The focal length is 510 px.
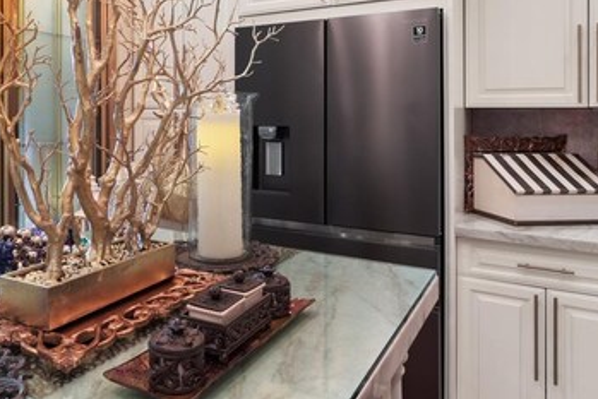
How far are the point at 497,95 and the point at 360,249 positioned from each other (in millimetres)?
912

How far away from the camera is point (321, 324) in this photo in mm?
949

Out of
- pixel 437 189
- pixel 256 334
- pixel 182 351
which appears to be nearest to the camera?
pixel 182 351

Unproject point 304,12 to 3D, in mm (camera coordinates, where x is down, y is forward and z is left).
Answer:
(-862, 2286, -21)

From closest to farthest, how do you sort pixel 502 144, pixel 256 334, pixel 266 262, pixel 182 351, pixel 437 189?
1. pixel 182 351
2. pixel 256 334
3. pixel 266 262
4. pixel 437 189
5. pixel 502 144

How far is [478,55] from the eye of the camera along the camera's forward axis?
2.36 meters

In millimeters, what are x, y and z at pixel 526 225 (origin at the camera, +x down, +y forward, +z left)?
(85, 2194, -872)

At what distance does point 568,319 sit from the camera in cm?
212

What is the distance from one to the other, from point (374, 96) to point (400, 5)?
0.40m

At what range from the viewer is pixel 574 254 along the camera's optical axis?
2.08 metres

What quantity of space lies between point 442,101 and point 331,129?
0.45 meters

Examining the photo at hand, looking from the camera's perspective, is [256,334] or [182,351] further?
[256,334]

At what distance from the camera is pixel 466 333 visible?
2.26 meters

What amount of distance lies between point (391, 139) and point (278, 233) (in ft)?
2.15

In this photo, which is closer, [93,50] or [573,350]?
[93,50]

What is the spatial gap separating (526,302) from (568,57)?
1.01 metres

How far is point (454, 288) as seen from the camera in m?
2.22

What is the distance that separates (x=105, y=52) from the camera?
86 cm

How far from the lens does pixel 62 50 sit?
243cm

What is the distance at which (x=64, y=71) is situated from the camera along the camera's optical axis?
2.45 m

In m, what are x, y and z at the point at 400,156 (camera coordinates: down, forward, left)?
(-0.18, 2.11, -0.39)

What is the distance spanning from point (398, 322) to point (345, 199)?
48.9 inches
